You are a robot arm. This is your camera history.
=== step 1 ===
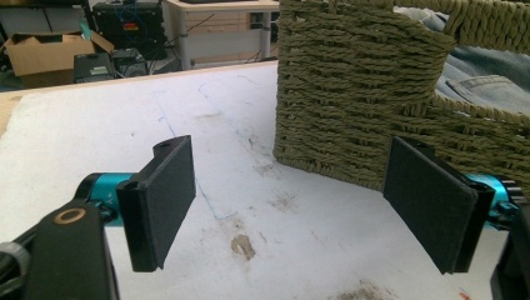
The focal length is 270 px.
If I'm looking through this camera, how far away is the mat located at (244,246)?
roughly 154 mm
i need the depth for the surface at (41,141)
roughly 231 mm
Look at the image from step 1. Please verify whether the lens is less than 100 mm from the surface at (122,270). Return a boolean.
false
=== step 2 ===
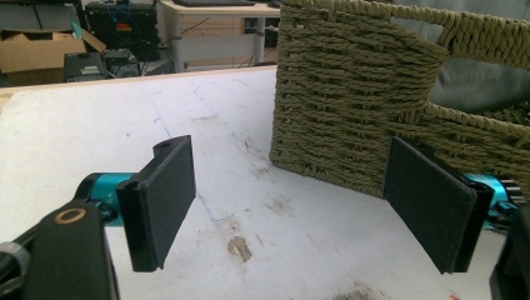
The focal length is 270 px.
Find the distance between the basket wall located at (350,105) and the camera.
roughly 180 mm
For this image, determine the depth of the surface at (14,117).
roughly 254 mm
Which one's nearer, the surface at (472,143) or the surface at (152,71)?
the surface at (472,143)
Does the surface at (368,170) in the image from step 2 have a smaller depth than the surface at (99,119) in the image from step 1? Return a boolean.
true
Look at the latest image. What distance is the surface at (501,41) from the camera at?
roughly 138 mm
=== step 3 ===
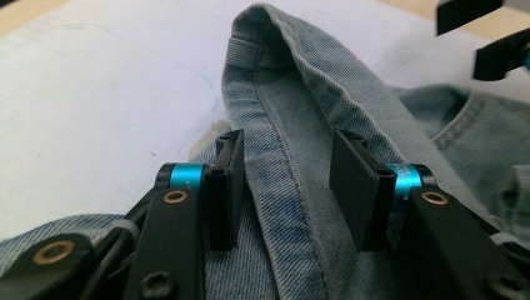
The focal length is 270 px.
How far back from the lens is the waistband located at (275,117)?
roughly 162 mm
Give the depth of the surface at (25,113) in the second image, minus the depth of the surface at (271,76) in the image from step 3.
85 mm
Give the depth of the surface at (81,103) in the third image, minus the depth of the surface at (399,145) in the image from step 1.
100 mm
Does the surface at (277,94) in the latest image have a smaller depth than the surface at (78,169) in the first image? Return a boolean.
true
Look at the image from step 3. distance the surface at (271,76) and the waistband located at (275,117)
roughly 33 mm
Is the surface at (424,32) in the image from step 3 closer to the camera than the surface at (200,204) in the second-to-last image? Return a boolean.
false
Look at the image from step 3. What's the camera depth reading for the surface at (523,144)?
roughly 161 mm
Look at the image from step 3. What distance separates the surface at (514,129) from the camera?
roughly 165 mm
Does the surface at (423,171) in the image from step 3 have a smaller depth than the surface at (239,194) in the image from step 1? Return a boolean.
true
